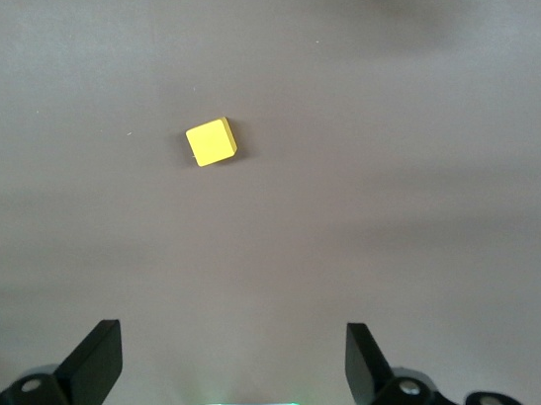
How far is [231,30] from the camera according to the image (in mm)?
490

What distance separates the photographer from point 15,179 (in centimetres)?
55.0

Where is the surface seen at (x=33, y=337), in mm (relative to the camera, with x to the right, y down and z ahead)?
(-396, 225, 630)

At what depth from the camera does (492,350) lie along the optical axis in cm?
62.9

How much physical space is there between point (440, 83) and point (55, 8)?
51.6 cm

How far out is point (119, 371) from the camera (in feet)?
0.496

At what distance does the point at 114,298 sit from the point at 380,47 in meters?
0.542

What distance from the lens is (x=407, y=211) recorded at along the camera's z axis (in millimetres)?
561

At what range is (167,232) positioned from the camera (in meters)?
0.573

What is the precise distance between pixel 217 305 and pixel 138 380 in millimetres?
205

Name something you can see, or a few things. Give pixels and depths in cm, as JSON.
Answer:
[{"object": "yellow block", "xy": [212, 141], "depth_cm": 48.7}]

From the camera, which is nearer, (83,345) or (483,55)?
(83,345)

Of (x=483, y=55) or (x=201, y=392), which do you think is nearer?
(x=483, y=55)

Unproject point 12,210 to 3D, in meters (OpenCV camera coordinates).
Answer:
(-0.389, 0.013, 0.565)

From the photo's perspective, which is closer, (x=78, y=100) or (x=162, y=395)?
(x=78, y=100)

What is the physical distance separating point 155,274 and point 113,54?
0.325 m

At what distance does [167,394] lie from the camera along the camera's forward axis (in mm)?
662

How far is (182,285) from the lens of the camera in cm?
59.9
